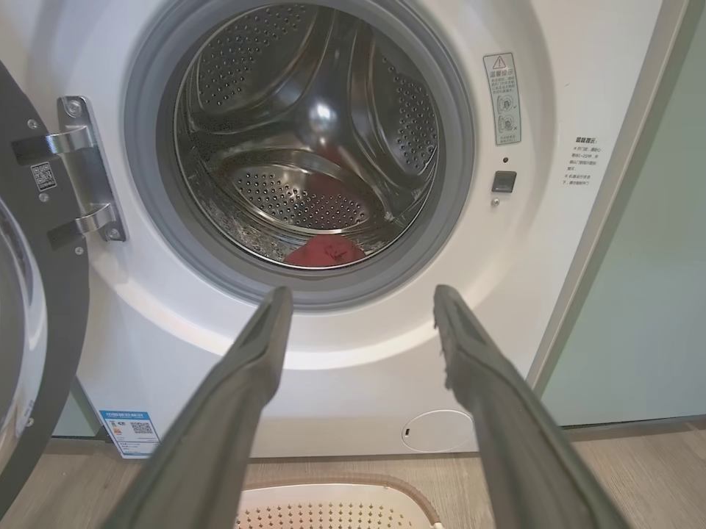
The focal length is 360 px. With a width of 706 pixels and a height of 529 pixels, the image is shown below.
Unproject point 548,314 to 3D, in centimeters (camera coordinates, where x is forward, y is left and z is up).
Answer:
(43.1, -23.9, -6.2)

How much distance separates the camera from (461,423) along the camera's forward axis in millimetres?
544

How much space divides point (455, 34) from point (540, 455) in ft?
1.07

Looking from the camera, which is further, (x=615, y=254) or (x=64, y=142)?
(x=615, y=254)

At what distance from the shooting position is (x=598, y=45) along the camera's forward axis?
27.7 centimetres

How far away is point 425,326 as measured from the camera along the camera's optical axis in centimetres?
45.5

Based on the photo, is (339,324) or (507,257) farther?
(339,324)

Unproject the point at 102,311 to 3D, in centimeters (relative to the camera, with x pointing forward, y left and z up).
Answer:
(41.9, 28.1, -5.3)

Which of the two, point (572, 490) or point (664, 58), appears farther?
point (664, 58)

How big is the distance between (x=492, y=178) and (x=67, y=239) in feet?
1.31

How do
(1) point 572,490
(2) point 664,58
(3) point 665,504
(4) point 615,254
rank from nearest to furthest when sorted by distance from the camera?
1. (1) point 572,490
2. (2) point 664,58
3. (4) point 615,254
4. (3) point 665,504

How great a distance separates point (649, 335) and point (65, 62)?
2.365ft

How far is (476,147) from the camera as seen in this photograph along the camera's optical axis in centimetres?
34.3

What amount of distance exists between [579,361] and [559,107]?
1.171 feet

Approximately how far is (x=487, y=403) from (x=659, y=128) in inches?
15.69

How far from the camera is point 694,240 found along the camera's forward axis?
1.279 feet

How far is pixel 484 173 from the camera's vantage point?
35.4cm

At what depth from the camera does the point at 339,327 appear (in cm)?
46.1

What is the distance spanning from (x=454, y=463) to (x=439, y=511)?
0.274 ft

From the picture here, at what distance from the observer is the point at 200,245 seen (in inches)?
15.64

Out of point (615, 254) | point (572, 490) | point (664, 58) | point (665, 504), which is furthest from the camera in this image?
point (665, 504)

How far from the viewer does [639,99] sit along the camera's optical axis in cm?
30.5

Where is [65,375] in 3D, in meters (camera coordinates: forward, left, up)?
(0.357, 0.276, -0.107)
